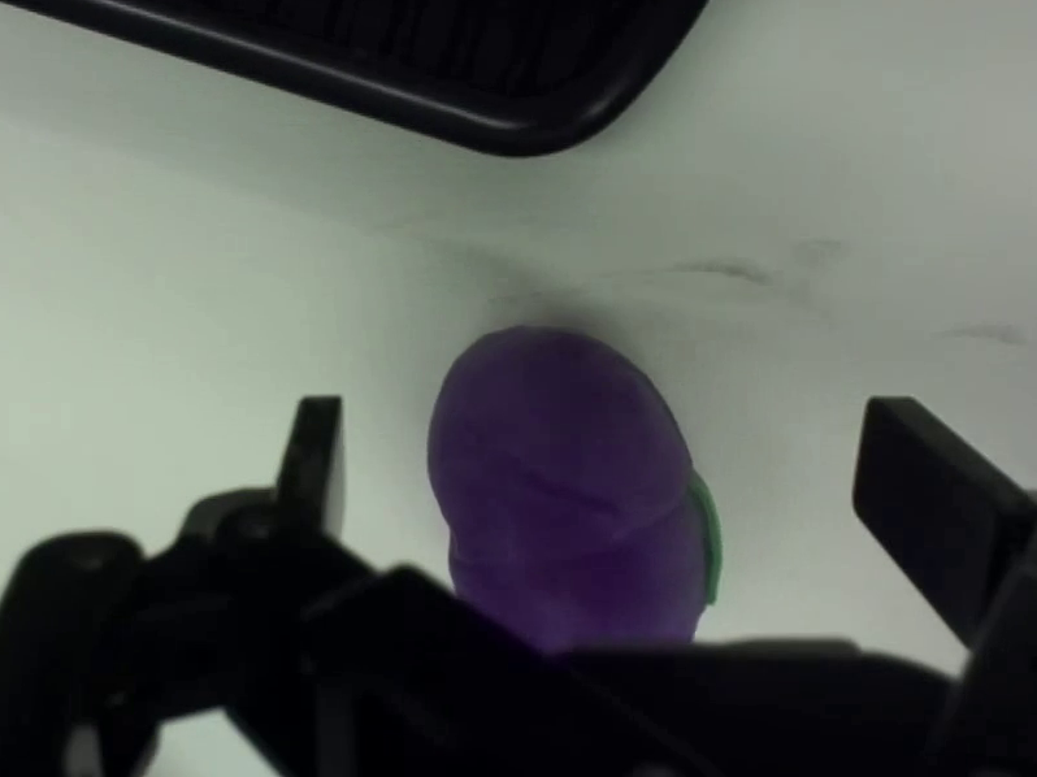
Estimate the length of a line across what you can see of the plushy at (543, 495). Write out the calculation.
True size ≈ 6.0 cm
Edges: (442, 516), (694, 466)
Size in the image = √((694 − 442)² + (516 − 466)²) = 257 px
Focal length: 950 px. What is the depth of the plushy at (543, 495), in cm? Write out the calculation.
Depth = focal length × true size / size in the image = 950 × 6.0 / 257 = 22.2 cm
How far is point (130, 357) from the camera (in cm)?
28.5
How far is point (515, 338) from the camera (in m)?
0.239
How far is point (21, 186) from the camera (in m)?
0.286
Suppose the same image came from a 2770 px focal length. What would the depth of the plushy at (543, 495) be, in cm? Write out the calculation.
Depth = focal length × true size / size in the image = 2770 × 6.0 / 257 = 64.7 cm
